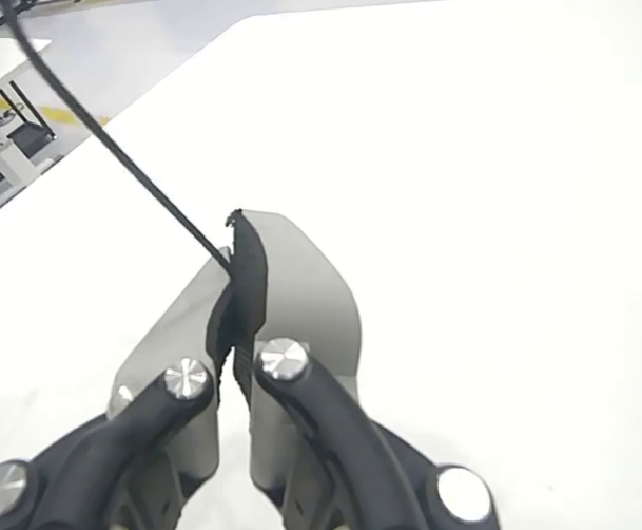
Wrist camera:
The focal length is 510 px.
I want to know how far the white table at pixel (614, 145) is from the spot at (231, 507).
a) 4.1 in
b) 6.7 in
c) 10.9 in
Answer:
c
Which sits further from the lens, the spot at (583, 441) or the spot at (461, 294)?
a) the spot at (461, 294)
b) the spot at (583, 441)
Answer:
a
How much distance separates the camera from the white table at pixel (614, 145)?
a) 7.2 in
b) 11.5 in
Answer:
b
